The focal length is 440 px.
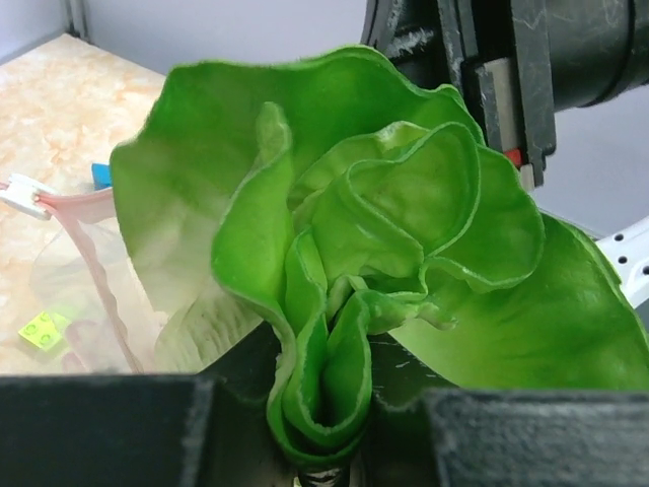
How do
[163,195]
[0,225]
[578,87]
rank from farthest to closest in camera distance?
[0,225]
[578,87]
[163,195]

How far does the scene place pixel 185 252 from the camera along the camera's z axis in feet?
0.452

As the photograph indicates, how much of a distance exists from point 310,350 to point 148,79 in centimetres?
70.0

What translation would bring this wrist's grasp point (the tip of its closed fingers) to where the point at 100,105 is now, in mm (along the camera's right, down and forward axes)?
(-310, -212, 455)

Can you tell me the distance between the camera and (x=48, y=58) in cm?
63.8

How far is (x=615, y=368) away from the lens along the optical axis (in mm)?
112

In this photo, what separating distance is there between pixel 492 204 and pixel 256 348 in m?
0.077

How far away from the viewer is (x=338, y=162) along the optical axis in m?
0.113

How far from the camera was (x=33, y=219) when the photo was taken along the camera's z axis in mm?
462

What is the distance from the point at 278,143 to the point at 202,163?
0.030m

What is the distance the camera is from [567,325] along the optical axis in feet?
0.396

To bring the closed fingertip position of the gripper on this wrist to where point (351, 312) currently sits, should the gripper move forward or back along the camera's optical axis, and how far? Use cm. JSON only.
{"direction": "back", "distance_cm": 5.7}

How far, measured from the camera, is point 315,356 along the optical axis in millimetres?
85

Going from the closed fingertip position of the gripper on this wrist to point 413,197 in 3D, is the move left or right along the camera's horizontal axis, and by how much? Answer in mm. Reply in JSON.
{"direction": "right", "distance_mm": 23}

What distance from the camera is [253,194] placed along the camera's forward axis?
9.3cm

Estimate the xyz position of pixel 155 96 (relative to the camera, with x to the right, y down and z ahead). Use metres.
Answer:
(-0.250, -0.217, 0.645)

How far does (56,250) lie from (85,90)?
0.940ft

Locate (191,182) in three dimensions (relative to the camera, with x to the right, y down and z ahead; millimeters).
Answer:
(-38, -17, 124)

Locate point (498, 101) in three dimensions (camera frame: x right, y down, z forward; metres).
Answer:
(0.055, -0.045, 0.138)

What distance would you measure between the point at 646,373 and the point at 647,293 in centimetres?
32.4

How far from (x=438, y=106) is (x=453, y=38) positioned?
0.031 m

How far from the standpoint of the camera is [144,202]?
129 millimetres

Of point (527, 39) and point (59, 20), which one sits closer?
point (527, 39)

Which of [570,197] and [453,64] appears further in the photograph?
[570,197]

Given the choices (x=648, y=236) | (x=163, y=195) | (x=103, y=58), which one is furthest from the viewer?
(x=103, y=58)

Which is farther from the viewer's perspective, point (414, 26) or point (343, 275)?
point (414, 26)

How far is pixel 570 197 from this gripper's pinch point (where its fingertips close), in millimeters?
657
